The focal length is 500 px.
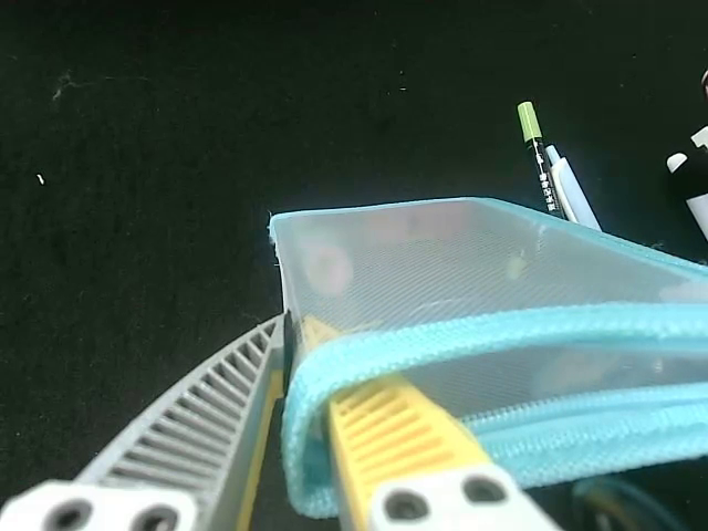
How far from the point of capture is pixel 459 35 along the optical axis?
336 millimetres

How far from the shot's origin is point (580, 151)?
0.320 meters

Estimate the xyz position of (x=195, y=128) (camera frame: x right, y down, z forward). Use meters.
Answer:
(-0.092, -0.082, 0.318)

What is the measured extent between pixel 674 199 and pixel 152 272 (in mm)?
322

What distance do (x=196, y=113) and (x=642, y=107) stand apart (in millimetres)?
287

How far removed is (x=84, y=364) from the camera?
0.283 metres

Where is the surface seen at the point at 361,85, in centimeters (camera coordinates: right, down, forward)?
(1.3, -11.2, 32.7)

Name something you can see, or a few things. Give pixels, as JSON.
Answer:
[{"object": "pen", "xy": [570, 194]}, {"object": "marker", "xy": [531, 126]}]

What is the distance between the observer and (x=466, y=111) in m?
0.324

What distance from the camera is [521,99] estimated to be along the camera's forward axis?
0.326 meters

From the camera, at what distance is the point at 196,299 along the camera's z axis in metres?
0.293

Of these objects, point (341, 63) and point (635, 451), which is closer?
point (635, 451)

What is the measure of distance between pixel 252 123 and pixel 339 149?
0.058 m

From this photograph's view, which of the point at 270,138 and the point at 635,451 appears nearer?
the point at 635,451

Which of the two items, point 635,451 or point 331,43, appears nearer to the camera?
point 635,451

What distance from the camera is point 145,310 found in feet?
0.954

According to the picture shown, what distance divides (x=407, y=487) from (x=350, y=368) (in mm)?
32

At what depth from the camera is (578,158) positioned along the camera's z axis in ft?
1.046
